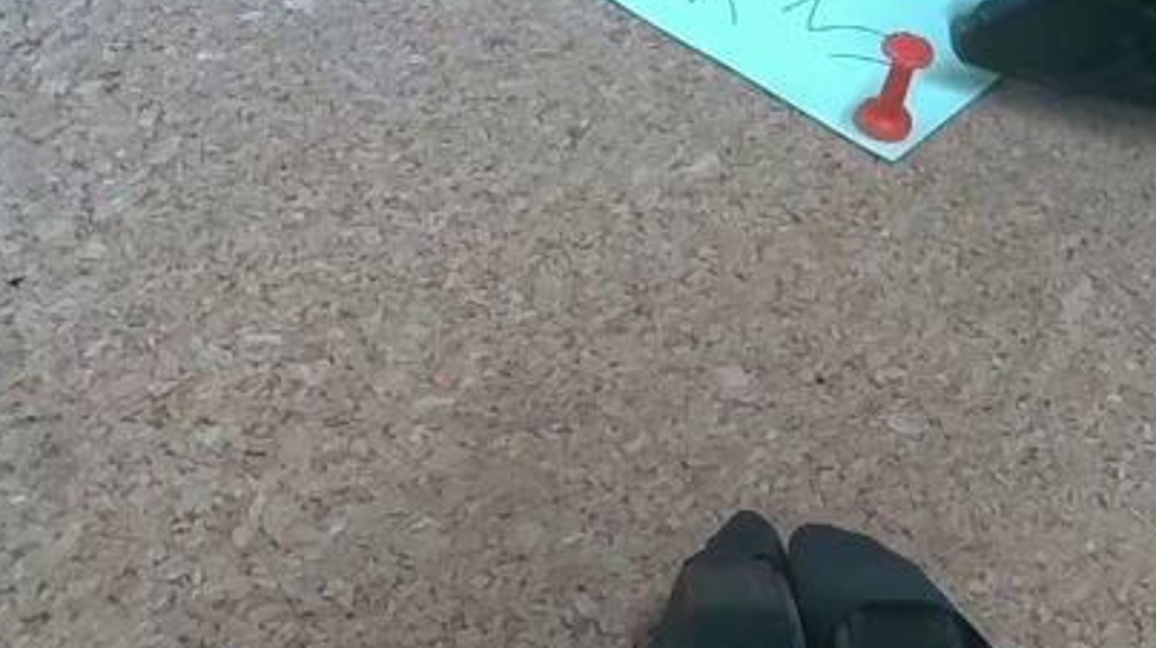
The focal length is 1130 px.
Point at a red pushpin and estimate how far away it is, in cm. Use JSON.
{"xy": [882, 116], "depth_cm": 15.3}
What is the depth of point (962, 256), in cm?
14.0
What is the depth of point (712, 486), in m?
0.114
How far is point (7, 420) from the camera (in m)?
0.107
